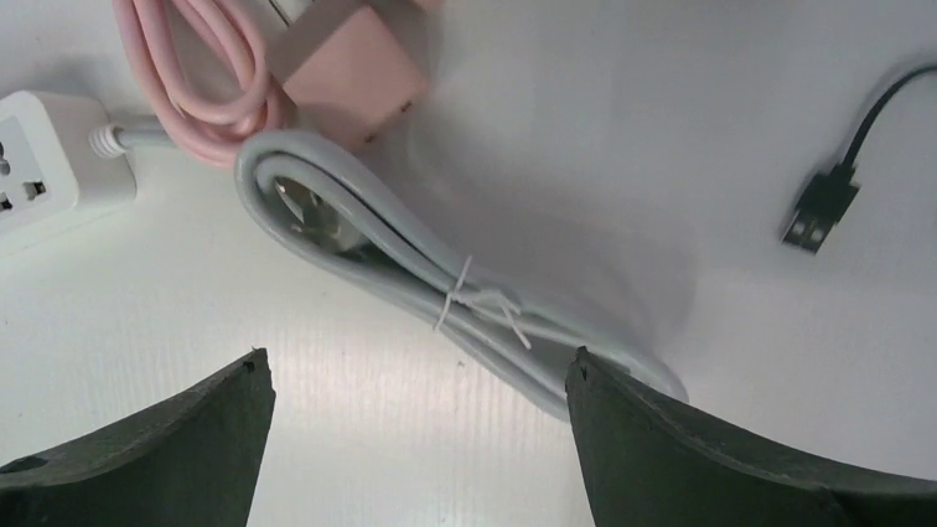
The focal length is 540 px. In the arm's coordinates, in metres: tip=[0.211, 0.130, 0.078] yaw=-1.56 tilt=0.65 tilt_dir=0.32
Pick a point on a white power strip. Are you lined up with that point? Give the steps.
White power strip: pixel (3, 180)
Going straight down, the gripper lands at: (449, 310)
Offset right in the picture: about -0.185 m
Offset up in the picture: about 0.043 m
Picture right, in the arm's axes = (cos(yaw), sin(yaw)) = (cos(-1.56), sin(-1.56)) = (0.011, -1.000)
Picture up, in the arm's axes = (-sin(yaw), cos(yaw)) = (1.000, 0.011)
Move = offset right * picture right + offset up * picture up = -0.185 * (0.011, -1.000) + 0.043 * (1.000, 0.011) = (0.041, 0.185) m
New position = tip + move = (0.211, 0.130) + (0.041, 0.185) = (0.252, 0.315) m
Distance to move = sqrt(0.041^2 + 0.185^2) = 0.189 m
Lined up (within 0.02 m)? 0.189 >= 0.02, so no
